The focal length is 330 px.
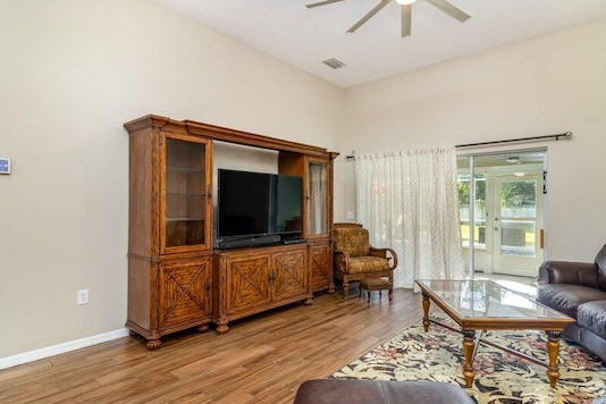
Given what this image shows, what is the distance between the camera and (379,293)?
4495 millimetres

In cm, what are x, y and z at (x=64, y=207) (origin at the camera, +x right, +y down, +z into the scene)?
(-199, 5, 288)

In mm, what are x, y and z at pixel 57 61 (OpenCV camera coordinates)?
(-2009, -1152, 2863)

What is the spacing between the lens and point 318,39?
4.00 m

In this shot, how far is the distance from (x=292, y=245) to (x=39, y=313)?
2337mm

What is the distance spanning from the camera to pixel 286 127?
4748 mm

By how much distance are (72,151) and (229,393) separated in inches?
93.2

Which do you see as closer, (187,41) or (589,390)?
(589,390)

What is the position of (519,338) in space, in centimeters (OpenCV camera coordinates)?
(202, 127, 286)

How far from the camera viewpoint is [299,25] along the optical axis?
3712 millimetres

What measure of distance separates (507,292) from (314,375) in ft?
6.19

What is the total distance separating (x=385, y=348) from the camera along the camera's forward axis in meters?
2.73

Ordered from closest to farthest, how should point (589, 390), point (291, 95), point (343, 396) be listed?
1. point (343, 396)
2. point (589, 390)
3. point (291, 95)

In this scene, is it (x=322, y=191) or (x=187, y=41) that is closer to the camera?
(x=187, y=41)

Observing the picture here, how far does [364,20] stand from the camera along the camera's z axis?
9.17 ft

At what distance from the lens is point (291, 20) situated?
3631mm

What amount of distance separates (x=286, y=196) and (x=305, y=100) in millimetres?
1772

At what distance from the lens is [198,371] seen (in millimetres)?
2460

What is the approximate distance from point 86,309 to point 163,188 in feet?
4.08

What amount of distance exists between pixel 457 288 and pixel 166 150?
9.72 ft

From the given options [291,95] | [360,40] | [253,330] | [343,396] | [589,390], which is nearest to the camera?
[343,396]

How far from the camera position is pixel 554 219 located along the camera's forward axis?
362cm

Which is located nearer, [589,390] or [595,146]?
[589,390]
